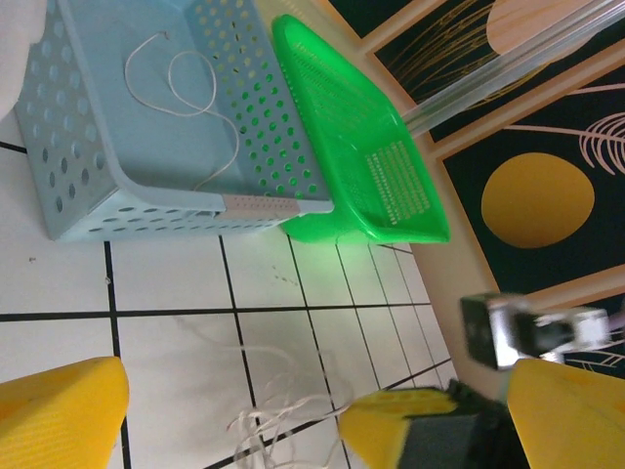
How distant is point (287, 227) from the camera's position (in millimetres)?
402

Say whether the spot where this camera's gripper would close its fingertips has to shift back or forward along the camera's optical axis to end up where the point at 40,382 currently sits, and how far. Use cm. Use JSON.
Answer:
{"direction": "back", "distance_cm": 1.7}

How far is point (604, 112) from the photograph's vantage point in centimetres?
65.6

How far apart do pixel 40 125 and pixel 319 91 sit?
38.5 centimetres

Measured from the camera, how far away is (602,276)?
62.8 centimetres

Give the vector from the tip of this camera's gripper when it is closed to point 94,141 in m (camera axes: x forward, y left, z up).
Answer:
(0.087, 0.103, 0.079)

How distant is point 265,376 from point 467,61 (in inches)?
27.13

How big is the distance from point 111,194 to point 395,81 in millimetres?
659

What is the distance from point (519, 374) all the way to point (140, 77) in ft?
1.137

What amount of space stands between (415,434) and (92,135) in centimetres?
21.4

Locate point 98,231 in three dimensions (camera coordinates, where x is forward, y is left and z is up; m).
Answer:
(0.217, 0.120, 0.003)

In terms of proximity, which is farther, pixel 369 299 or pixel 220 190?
pixel 369 299

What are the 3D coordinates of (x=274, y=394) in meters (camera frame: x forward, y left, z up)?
(0.307, 0.028, -0.125)

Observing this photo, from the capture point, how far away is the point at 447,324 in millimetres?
747

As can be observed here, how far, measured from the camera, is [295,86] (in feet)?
1.166

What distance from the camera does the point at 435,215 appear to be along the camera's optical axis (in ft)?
2.064

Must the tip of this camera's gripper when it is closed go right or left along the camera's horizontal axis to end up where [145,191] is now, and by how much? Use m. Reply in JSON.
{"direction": "left", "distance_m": 0.077}

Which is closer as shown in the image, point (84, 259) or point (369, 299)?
point (84, 259)

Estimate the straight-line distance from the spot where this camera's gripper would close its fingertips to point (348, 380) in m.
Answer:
0.325

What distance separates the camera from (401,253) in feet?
2.262

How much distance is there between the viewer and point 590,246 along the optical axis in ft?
2.110

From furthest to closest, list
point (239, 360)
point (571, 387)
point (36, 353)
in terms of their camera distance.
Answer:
point (239, 360)
point (36, 353)
point (571, 387)

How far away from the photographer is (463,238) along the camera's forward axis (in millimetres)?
760

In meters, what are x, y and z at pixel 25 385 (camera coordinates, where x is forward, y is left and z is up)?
(0.075, 0.056, -0.029)

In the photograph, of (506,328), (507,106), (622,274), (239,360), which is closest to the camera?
(506,328)

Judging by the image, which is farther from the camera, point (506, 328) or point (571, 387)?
point (506, 328)

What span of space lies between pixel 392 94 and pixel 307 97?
46.2 centimetres
